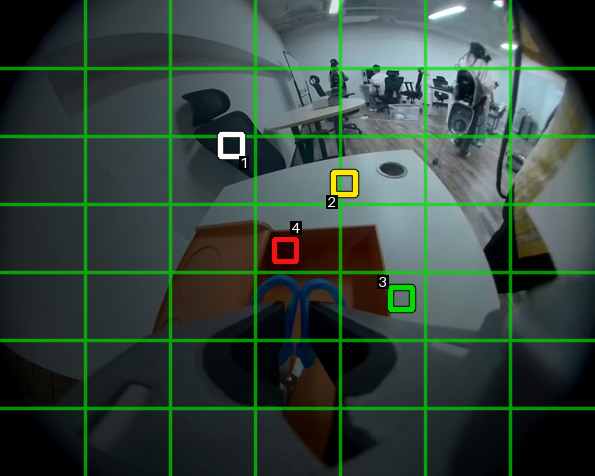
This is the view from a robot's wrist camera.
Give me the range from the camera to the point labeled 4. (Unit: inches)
7.5 inches.
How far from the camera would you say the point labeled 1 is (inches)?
22.6 inches.
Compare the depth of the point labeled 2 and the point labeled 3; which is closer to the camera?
The point labeled 3.
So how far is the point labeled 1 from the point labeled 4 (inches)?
26.3 inches.
